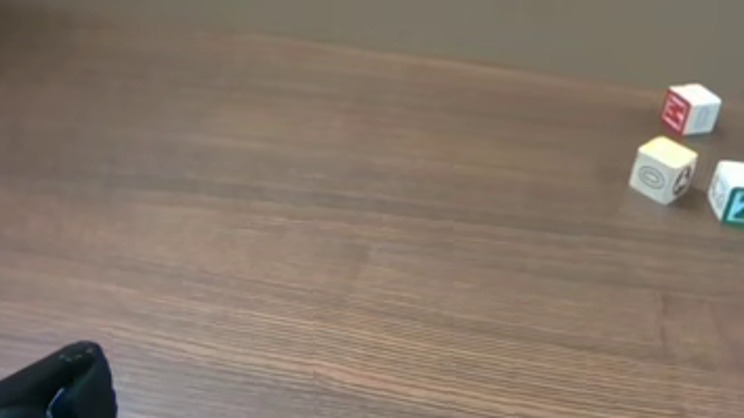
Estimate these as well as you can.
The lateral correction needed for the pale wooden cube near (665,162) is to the right.
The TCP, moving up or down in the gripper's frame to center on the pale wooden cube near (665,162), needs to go 5.5 in down.
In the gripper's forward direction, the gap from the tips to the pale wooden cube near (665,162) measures 12.7 in.
